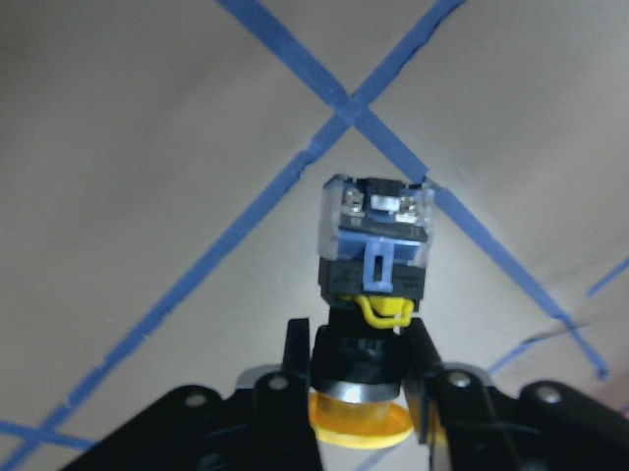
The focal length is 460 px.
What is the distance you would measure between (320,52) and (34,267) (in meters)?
0.15

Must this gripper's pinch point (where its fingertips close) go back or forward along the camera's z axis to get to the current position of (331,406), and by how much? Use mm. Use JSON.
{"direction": "back", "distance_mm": 21}

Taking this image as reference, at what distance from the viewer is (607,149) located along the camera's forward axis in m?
0.25

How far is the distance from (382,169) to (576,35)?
10.5 cm

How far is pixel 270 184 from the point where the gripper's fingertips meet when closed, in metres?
0.08

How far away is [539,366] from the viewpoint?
36.3 centimetres

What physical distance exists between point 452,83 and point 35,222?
18.2 cm

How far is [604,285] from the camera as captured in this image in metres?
0.33

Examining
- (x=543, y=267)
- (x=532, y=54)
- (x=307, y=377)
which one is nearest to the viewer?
(x=307, y=377)

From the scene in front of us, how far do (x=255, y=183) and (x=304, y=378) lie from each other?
10.3 cm

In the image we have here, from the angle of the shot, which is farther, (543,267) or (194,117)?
(543,267)

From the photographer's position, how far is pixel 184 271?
214 millimetres

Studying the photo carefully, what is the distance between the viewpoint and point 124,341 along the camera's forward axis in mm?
227

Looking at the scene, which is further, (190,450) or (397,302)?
(397,302)

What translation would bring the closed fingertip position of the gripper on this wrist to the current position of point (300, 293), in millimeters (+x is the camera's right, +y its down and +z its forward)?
(-23, -7, 84)

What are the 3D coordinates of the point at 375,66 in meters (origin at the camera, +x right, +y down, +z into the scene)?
(0.022, -0.068, 0.187)

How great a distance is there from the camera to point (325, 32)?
17.4 centimetres

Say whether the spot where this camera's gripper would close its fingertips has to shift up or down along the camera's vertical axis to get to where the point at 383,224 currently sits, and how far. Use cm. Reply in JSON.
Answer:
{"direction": "up", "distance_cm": 4.1}

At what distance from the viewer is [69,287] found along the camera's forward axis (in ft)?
0.66

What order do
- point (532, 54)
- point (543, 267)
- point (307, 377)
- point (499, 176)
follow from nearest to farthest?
point (307, 377)
point (532, 54)
point (499, 176)
point (543, 267)

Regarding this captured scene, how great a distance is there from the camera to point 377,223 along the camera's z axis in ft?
0.44

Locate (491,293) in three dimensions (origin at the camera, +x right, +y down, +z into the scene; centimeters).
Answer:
(10.8, 3.8, 29.2)

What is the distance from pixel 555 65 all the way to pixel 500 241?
100 millimetres

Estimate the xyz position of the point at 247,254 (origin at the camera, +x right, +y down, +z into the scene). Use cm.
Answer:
(-3.6, 1.0, 21.9)

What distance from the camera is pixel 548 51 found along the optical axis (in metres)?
0.21

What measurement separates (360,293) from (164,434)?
0.204 ft

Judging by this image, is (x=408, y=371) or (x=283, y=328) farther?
(x=283, y=328)
